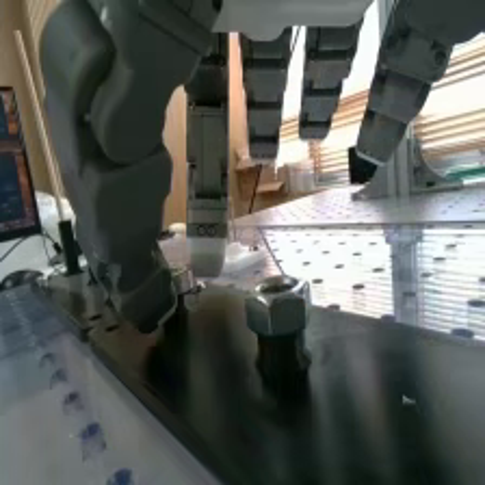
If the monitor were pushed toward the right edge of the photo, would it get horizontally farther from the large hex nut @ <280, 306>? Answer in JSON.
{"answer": "no"}
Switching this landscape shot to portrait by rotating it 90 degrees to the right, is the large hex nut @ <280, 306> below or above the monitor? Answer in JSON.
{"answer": "below"}
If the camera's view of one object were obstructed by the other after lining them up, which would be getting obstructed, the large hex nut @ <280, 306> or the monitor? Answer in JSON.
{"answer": "the monitor"}
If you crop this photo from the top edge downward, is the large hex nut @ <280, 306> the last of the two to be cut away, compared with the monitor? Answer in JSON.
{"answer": "yes"}
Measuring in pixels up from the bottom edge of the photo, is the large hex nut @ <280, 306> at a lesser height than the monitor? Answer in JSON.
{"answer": "yes"}
